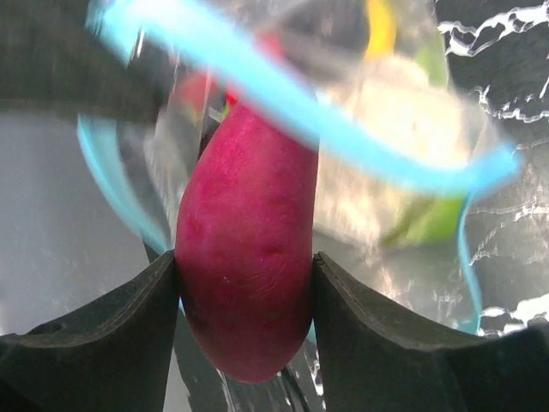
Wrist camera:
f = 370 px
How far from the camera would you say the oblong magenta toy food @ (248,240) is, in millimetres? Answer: 114
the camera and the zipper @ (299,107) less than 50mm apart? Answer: No
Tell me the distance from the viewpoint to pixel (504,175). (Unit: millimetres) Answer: 269
